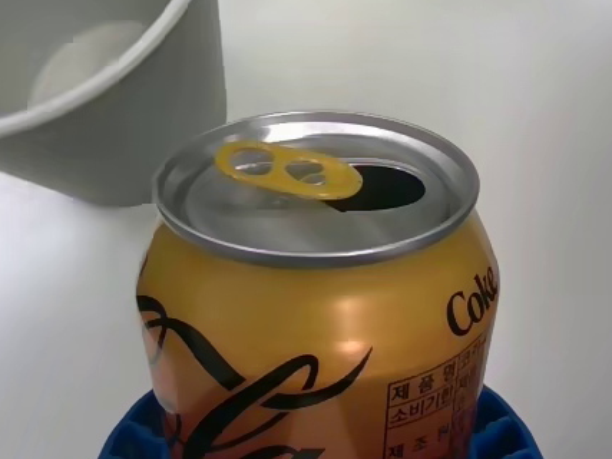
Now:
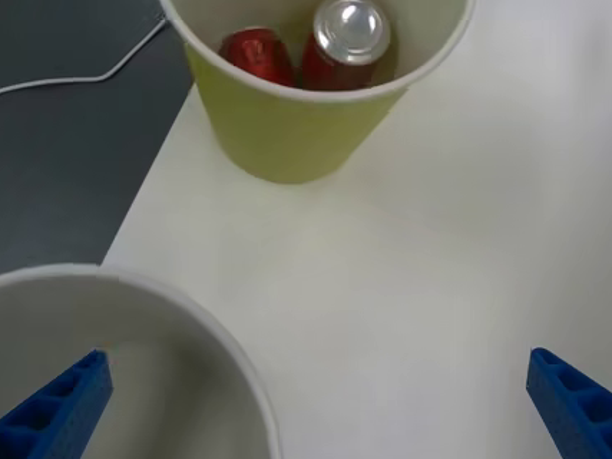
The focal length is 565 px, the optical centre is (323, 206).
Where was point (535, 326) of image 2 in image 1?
[586, 70]
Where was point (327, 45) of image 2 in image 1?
out of view
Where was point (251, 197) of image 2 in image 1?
out of view
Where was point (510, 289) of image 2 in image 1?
[563, 29]
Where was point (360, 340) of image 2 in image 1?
[379, 54]
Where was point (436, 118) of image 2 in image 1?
out of view
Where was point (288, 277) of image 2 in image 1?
out of view
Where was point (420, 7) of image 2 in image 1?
out of view
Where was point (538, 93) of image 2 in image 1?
out of view
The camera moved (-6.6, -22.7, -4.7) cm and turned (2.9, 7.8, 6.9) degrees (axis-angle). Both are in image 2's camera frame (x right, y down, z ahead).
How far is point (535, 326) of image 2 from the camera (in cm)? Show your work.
Match in image 1: (586, 70)
Lens distortion: small
Without the rotation = (586, 70) rotated by (-2.9, -7.8, -6.9) degrees = (480, 82)
Parallax in y = 82 - 326 = -244 px
Pixels from centre = 82 - 206 = -124 px
Depth = (focal length * move down - pixels from centre * move ahead) / parallax = (565 * (-22.7) - (-124) * (-4.7)) / (-244) = (-12825.5 - 582.8) / (-244) = -13408.3 / (-244) = 55.0 cm
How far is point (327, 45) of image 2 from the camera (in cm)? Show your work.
Match in image 1: out of view, so can't triangulate
Estimated depth ≈ 42.2 cm
